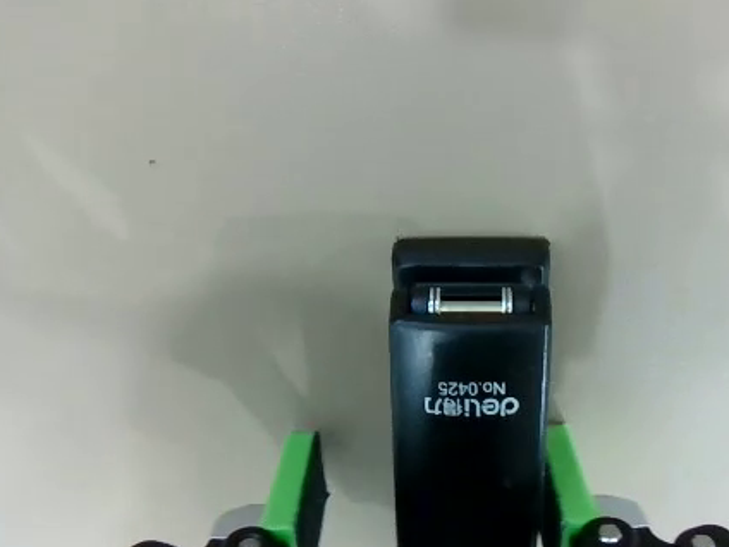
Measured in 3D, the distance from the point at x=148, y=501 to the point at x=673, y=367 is 0.159 m.
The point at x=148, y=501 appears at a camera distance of 0.182 m.
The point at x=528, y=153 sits 0.114 m from the camera.
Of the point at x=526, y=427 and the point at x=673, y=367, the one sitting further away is the point at x=673, y=367.
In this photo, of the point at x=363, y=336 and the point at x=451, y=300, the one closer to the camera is the point at x=451, y=300.
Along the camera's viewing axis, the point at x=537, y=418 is 0.098 m out.
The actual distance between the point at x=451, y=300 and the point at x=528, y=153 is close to 0.035 m.
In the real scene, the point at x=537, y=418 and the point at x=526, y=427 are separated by 0.002 m, point to point.
